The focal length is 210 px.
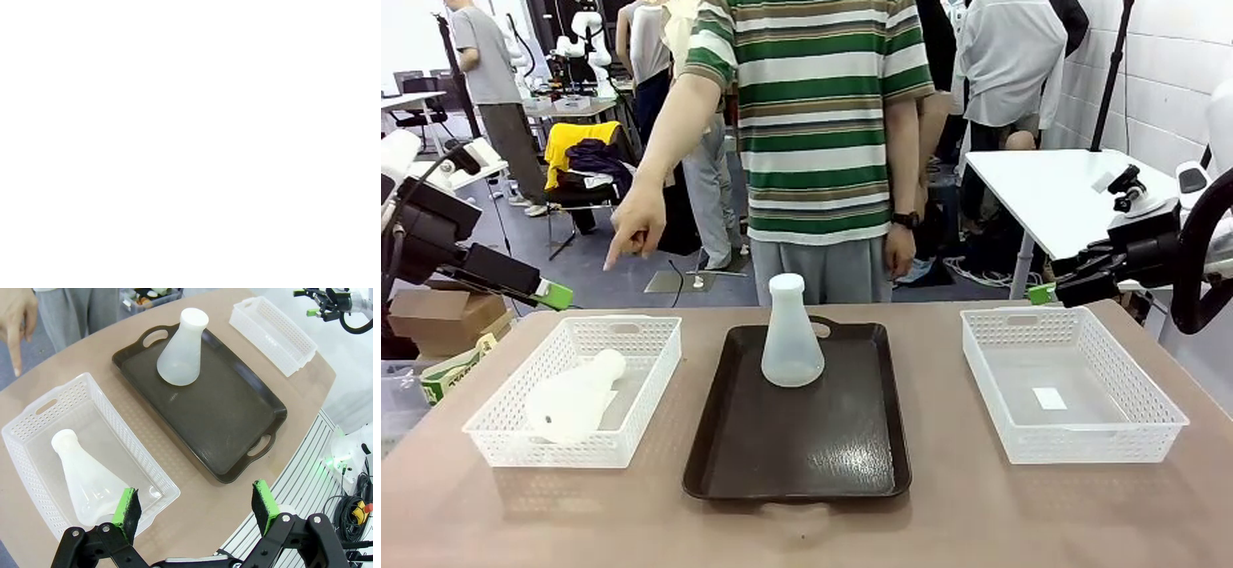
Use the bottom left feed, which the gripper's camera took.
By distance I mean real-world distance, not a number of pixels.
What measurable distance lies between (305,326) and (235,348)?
3.411 ft

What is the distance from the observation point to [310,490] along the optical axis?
646 mm

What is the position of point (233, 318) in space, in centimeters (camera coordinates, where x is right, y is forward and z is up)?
(15.2, 59.6, 35.8)

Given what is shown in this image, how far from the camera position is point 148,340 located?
0.516m

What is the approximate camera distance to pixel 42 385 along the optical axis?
16.13 inches

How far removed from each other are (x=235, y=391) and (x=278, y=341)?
0.338m

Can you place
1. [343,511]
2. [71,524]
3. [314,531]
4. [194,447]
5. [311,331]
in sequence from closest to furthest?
[314,531] → [71,524] → [194,447] → [343,511] → [311,331]

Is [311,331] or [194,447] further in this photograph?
[311,331]

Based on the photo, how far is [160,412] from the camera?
0.427 metres

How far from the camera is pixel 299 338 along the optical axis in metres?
0.647

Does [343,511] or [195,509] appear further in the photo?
[343,511]

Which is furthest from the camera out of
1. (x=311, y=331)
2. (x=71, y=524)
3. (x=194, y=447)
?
(x=311, y=331)

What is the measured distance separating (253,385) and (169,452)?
0.293 m

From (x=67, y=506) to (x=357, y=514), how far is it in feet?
3.136

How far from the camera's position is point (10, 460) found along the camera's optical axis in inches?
13.21

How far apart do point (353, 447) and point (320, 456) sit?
0.146m

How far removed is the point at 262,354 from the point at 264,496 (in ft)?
1.987

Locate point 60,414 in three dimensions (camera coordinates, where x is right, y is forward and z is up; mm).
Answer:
(-263, 390, 35)

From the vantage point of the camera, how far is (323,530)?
8.1 centimetres

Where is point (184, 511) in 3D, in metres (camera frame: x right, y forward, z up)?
(-0.002, 0.396, -0.159)

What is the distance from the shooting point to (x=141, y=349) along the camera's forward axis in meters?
0.497

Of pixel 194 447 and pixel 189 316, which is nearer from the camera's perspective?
pixel 189 316

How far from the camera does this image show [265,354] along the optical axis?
0.611 metres
